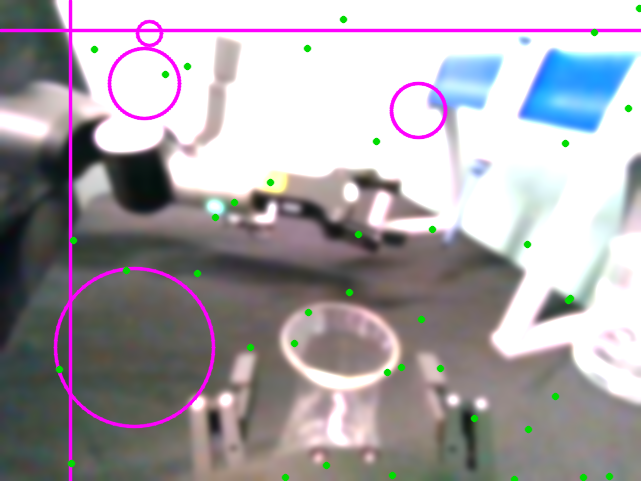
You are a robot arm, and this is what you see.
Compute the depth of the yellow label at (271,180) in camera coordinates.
roughly 380 mm
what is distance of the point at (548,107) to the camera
roughly 365 mm
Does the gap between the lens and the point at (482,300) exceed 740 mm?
no
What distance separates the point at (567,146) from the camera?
roughly 465 mm
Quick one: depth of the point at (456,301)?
roughly 452 mm
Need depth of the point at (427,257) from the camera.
roughly 554 mm
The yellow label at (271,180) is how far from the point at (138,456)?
roughly 245 mm
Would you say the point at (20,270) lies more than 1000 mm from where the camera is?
no
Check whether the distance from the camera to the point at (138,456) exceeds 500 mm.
no
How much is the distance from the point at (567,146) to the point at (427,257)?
roughly 216 mm
